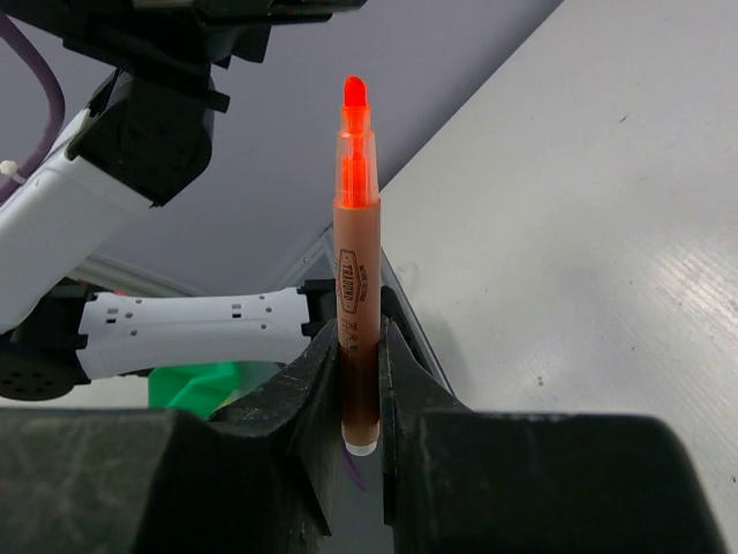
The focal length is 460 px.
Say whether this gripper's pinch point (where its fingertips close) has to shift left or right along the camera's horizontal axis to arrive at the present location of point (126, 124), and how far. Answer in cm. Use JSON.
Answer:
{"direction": "left", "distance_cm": 12.8}

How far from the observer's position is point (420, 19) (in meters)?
0.577

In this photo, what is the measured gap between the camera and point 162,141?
0.808ft

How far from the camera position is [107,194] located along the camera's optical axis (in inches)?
10.56

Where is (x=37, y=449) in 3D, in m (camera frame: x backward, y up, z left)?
(-0.032, -0.013, 0.025)

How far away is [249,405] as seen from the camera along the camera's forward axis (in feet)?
0.260

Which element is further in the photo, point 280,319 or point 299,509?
point 280,319

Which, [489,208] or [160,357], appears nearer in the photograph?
[160,357]

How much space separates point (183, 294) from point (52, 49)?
377mm

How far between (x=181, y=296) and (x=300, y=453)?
0.727 m

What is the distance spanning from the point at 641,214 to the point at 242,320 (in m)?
0.377

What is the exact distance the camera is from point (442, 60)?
24.49 inches

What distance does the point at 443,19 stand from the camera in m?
0.586

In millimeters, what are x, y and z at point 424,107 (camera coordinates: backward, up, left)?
(-662, 243, -68)

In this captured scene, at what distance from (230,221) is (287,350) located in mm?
335

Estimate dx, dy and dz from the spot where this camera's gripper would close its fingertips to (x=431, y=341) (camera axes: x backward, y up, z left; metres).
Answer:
(-0.373, -0.058, -0.067)

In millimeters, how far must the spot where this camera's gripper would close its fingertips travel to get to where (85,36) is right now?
197

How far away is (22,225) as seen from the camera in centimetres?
27.5

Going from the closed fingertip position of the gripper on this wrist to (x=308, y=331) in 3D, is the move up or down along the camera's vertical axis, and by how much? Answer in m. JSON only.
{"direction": "down", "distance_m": 0.035}

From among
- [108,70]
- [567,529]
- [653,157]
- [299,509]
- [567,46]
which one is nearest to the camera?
[567,529]

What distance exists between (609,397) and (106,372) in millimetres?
426

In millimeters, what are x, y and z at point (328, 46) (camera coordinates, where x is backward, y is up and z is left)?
(-567, 286, 63)

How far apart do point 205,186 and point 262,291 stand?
226 millimetres

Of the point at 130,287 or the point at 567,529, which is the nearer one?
the point at 567,529

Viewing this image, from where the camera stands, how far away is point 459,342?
496mm

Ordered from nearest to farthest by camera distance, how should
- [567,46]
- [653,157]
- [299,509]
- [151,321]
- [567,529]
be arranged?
[567,529]
[299,509]
[151,321]
[653,157]
[567,46]

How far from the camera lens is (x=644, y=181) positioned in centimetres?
42.1
